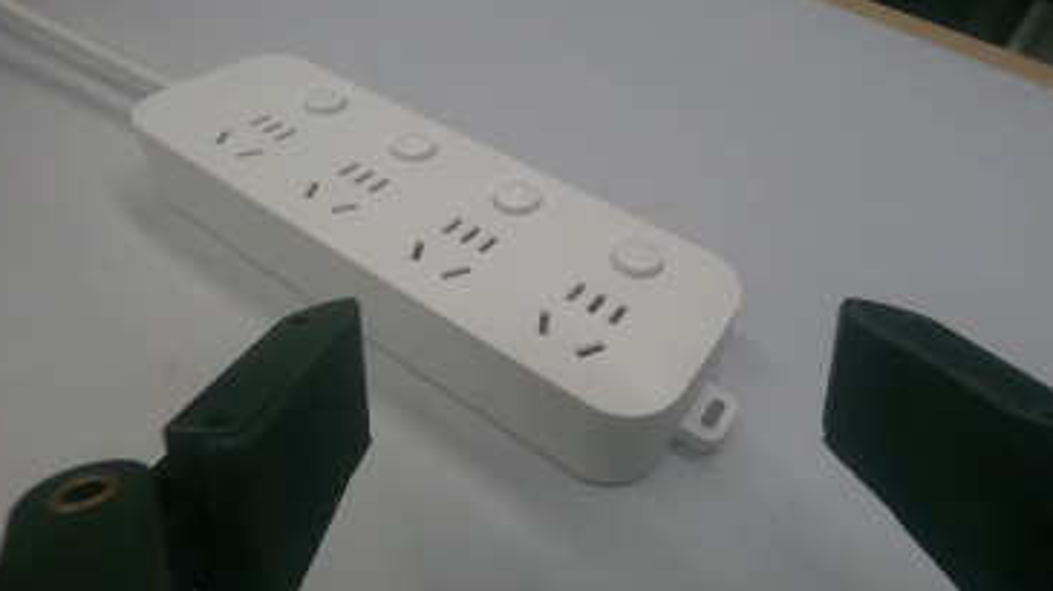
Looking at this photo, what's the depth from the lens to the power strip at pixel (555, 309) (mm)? 158 mm
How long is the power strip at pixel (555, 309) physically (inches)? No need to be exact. 8 in
